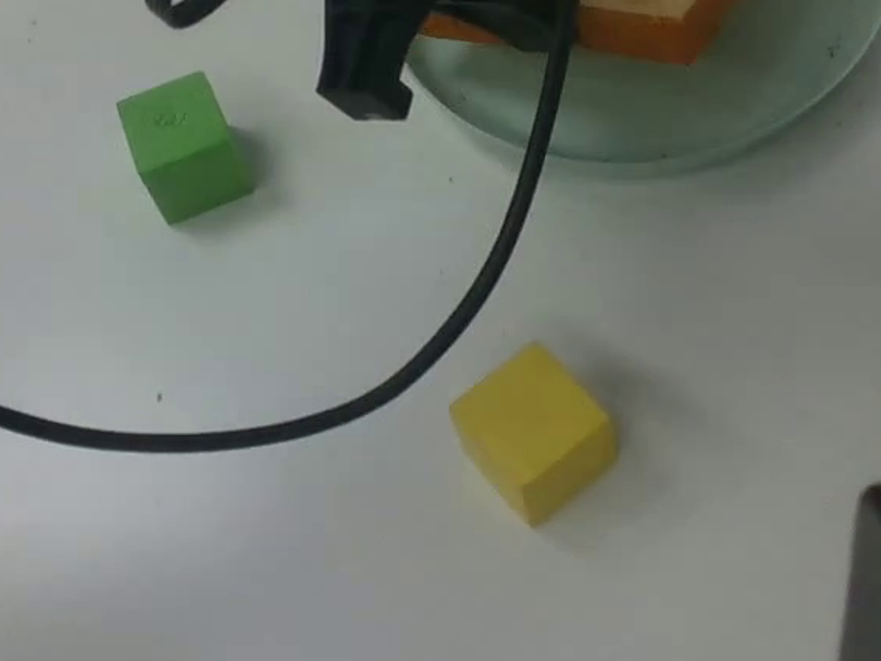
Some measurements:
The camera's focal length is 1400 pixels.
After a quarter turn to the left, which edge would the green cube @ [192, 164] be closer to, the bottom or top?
Bottom.

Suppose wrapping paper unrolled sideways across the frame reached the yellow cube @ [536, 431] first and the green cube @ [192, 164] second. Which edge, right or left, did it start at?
Right.

